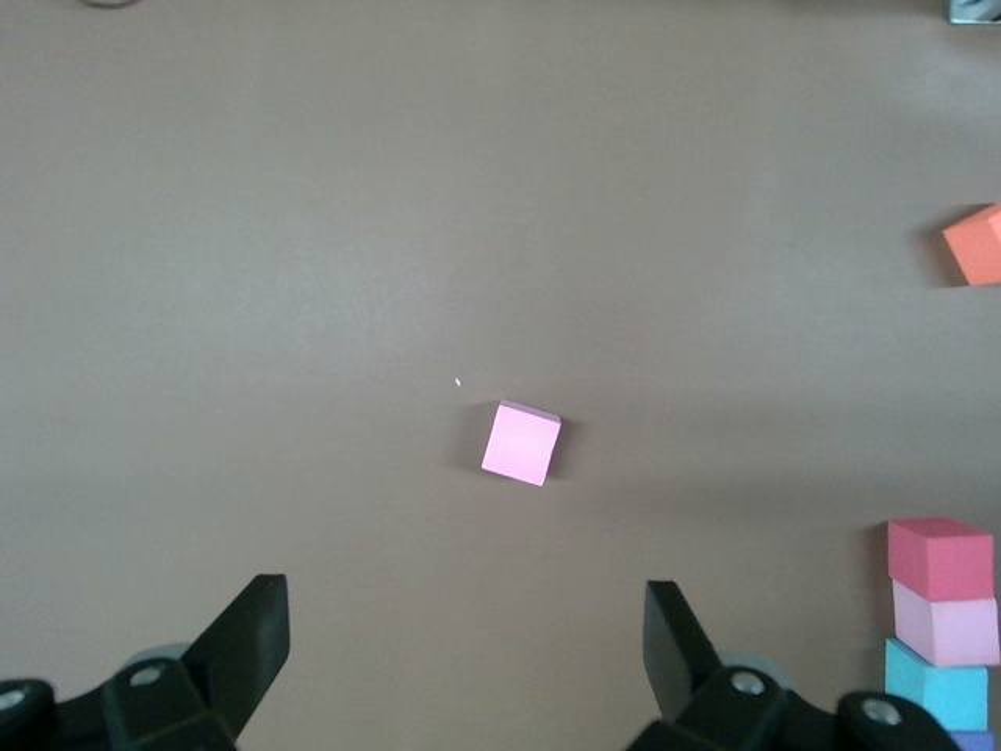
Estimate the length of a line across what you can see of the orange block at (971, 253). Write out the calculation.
Real span ≈ 7.0 cm
Edge pixels: (971, 215), (971, 285)
Span in pixels = 285 − 215 = 70 px
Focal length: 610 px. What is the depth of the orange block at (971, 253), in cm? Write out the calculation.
Depth = focal length × real span / span in pixels = 610 × 7.0 / 70 = 61.0 cm
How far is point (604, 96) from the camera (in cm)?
60.3
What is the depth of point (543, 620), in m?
0.635
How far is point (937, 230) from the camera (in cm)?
60.0
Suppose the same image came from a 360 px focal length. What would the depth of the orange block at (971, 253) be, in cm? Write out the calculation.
Depth = focal length × real span / span in pixels = 360 × 7.0 / 70 = 36.0 cm
